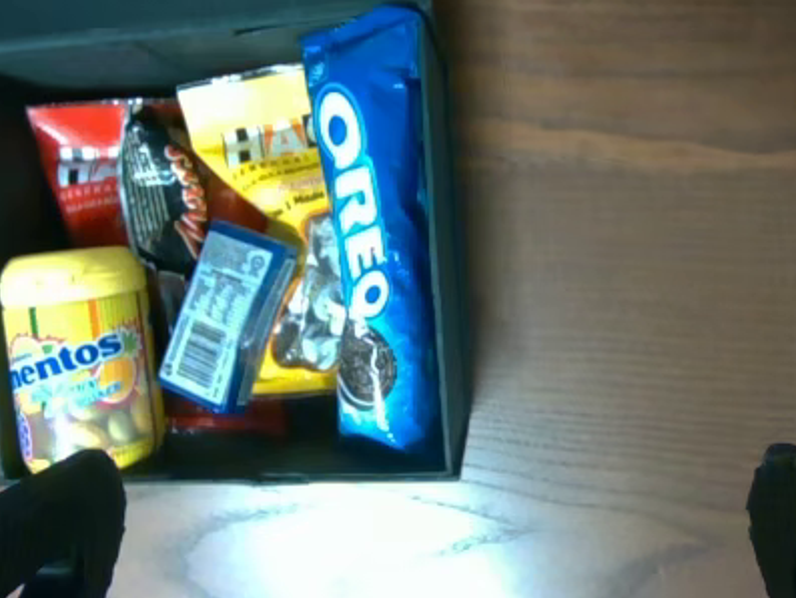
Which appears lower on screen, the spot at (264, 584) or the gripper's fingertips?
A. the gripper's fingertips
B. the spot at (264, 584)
B
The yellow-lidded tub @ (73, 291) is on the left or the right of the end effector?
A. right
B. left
B
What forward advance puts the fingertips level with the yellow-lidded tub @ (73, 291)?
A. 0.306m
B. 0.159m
B
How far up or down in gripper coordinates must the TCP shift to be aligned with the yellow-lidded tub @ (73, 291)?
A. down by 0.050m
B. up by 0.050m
A
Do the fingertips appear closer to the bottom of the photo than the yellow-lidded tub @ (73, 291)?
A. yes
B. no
A
